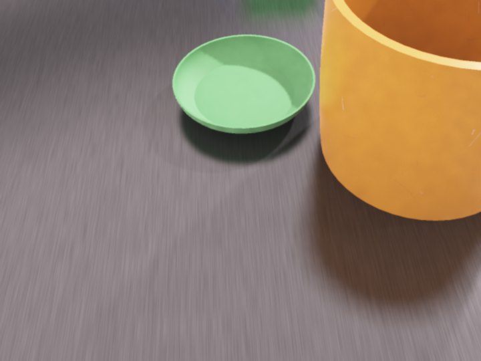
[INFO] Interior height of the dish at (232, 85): 1.1 cm
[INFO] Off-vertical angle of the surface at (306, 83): 43°
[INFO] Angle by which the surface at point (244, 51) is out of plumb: 51°
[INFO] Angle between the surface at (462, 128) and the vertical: 1°
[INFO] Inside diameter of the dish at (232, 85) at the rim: 7.6 cm
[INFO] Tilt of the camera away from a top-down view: 39°
